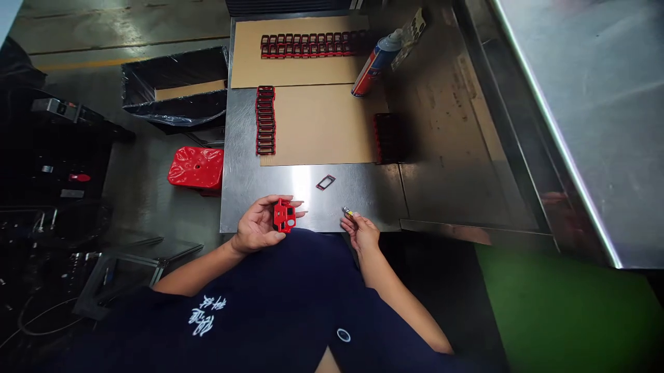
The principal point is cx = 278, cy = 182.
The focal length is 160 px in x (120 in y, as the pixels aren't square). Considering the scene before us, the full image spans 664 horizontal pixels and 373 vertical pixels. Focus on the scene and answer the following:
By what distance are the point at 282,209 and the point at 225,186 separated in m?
0.362

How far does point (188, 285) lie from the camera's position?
255 mm

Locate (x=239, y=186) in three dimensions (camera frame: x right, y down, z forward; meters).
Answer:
(-0.127, 0.016, 0.541)

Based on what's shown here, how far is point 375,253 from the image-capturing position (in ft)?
1.285

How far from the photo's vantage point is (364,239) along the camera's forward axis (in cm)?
41.5

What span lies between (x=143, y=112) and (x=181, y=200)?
0.999m

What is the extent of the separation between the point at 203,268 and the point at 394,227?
526 millimetres

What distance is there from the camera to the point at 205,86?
0.863 meters

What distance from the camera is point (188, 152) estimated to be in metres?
0.947

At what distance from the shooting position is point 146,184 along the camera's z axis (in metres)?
1.529

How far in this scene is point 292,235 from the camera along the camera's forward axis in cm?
37.1

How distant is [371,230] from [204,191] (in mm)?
1384

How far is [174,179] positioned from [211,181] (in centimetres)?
21.4

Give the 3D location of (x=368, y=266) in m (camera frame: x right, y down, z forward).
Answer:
(0.209, 0.253, 0.374)

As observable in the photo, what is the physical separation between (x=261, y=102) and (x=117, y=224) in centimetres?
192.9

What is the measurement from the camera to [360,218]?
0.441 meters

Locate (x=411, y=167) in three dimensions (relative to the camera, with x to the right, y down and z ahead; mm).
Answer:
(389, -60, 476)

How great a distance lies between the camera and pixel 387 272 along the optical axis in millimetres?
357
